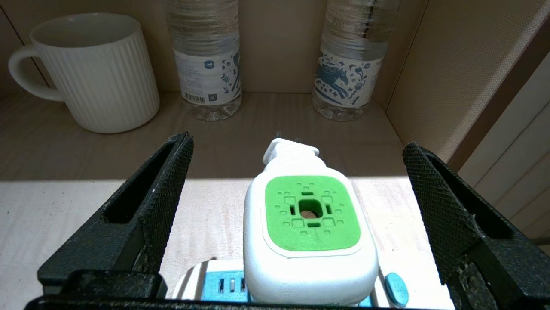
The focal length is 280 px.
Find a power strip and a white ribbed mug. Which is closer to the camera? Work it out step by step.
Power strip: at (224, 286), depth ~ 15.5 cm
White ribbed mug: at (96, 71), depth ~ 26.2 cm
Compare the depths: 15.5 < 26.2
Answer: power strip
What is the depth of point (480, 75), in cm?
21.9
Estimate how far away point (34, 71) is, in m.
0.335
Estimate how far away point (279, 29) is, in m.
0.331
